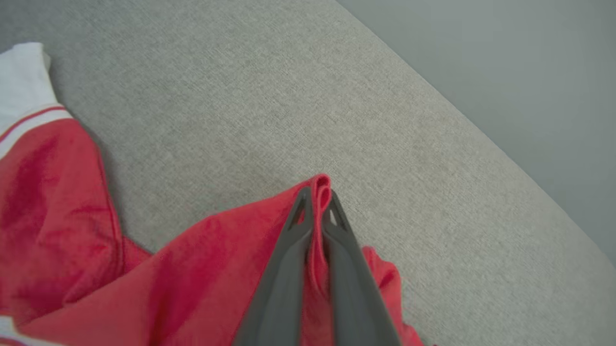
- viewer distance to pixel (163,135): 15.9 cm
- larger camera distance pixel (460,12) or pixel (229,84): Pixel (460,12)
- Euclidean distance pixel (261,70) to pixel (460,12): 29.5 cm
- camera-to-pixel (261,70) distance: 18.2 cm
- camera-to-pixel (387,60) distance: 22.1 cm
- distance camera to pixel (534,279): 19.9 cm
